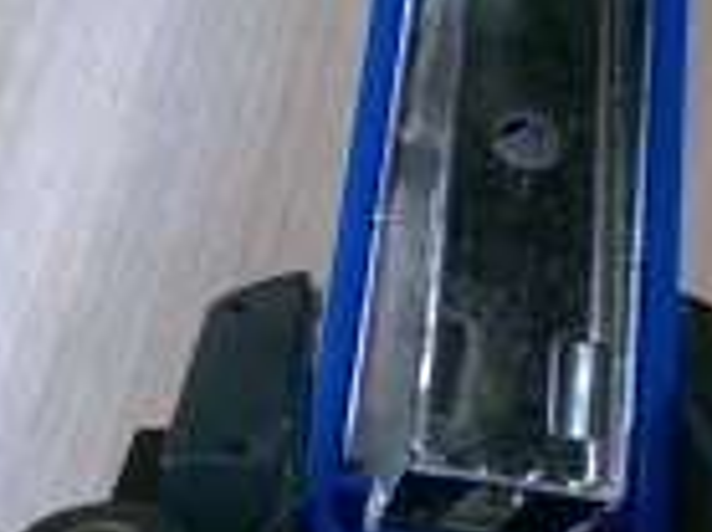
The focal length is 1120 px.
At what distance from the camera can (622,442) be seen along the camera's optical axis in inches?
3.04

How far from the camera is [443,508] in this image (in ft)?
0.255

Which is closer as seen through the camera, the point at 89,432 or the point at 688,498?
the point at 688,498

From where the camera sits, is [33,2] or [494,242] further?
[33,2]

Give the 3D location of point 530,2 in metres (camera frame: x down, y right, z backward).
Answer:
(-0.020, 0.013, -0.086)

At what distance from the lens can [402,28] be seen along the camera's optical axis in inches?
3.39

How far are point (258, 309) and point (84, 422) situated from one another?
0.033 metres

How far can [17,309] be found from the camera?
0.122 m

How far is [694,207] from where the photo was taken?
130 millimetres

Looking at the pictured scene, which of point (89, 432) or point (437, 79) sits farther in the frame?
point (89, 432)

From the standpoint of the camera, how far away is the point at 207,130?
0.422 feet

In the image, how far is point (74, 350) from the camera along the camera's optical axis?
12.1 centimetres

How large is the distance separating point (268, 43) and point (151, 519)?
2.84 inches

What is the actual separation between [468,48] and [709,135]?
0.191 ft

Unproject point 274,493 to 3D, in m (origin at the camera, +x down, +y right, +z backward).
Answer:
(0.015, -0.005, -0.073)

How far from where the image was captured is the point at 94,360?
0.121 m

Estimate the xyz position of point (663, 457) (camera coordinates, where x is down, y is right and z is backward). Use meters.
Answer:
(0.014, 0.022, -0.080)

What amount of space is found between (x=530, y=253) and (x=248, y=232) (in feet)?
0.169

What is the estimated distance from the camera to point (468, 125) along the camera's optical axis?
0.083 m

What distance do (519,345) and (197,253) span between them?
0.181ft
